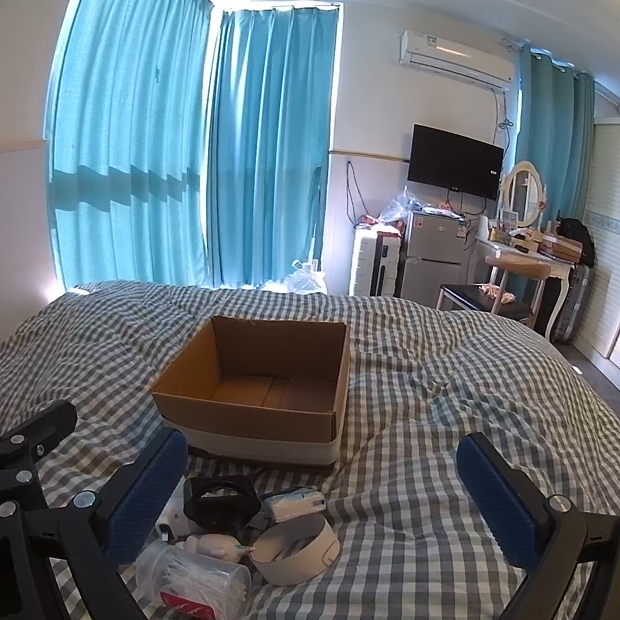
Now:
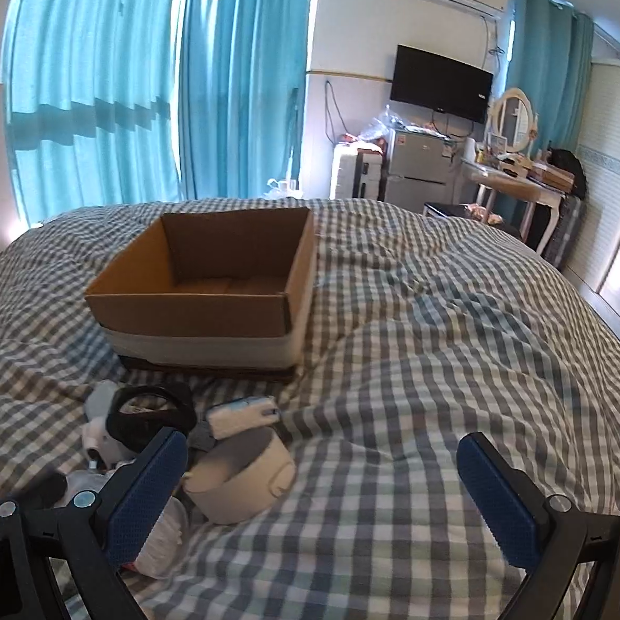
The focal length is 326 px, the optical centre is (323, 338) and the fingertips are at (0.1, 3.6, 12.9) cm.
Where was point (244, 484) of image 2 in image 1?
[303, 558]
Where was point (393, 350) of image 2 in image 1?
[415, 449]
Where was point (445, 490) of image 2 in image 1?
[452, 559]
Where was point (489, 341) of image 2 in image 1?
[494, 439]
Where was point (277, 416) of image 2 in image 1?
[324, 505]
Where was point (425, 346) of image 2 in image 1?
[441, 445]
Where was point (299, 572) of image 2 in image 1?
[350, 615]
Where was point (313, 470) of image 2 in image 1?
[355, 546]
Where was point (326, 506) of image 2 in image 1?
[367, 571]
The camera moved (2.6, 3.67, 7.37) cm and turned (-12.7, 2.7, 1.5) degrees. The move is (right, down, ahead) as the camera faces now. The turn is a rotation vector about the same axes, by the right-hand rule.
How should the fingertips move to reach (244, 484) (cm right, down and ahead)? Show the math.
In image 1: (303, 558)
Lens distortion: too large to triangulate
Depth by eye ≈ 18.1 cm
Right of the camera ≈ -4.9 cm
Down from the camera ≈ 9.0 cm
Offset = (right, down, depth) - fingertips = (-4.9, 9.0, 18.1) - (0.1, 3.6, 12.9) = (-5.0, 5.4, 5.2) cm
Between the fingers? no
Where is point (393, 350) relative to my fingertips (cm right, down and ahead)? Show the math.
In image 1: (415, 449)
Lens distortion: too large to triangulate
Depth by eye ≈ 33.1 cm
Right of the camera = (x - centre x) · depth / focal length = (393 - 323) · 33.1 / 326 = 7.1 cm
Down from the camera = (y - centre y) · depth / focal length = (350 - 338) · 33.1 / 326 = 1.2 cm
Offset = (right, down, depth) - fingertips = (7.1, 1.2, 33.1) - (0.1, 3.6, 12.9) = (7.0, -2.4, 20.2) cm
Between the fingers? no
